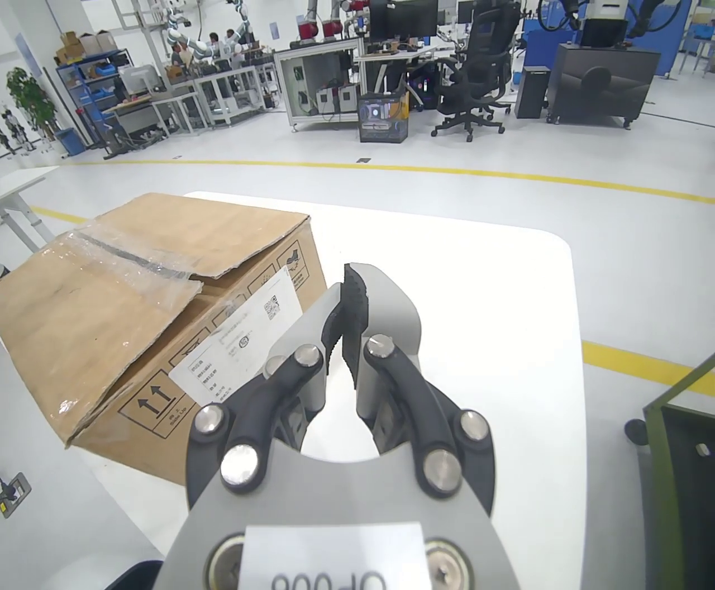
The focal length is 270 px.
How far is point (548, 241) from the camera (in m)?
0.43
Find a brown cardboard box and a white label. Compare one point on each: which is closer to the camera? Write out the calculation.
Brown cardboard box: pixel (95, 328), depth ≈ 18.9 cm
White label: pixel (232, 355), depth ≈ 22.7 cm
Depths: 18.9 < 22.7
Closer: brown cardboard box
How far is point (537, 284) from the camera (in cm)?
37.1
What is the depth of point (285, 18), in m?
4.54
